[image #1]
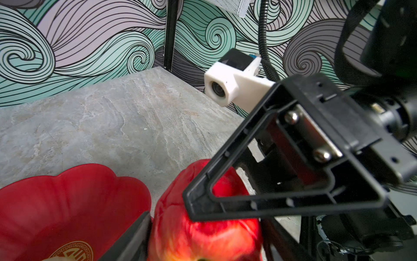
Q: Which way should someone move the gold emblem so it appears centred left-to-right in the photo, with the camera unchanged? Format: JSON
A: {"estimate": "right"}
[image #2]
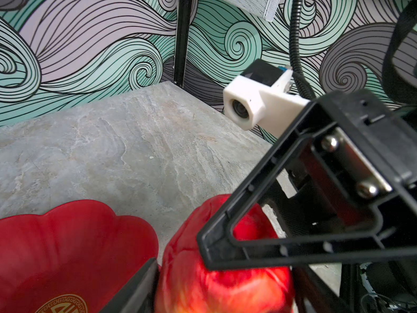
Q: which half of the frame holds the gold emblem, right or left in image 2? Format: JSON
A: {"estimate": "left"}
